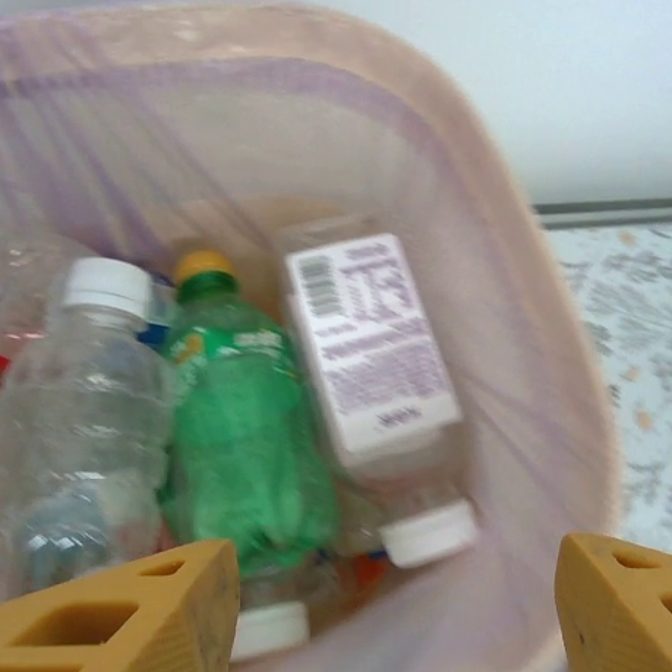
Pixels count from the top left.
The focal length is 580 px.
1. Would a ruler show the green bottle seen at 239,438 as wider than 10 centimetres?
No
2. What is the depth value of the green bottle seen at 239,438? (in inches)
Approx. 9.3 inches
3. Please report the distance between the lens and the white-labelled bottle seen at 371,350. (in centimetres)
Approx. 25.1 centimetres
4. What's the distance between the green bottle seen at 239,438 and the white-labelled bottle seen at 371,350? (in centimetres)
Approx. 6.6 centimetres
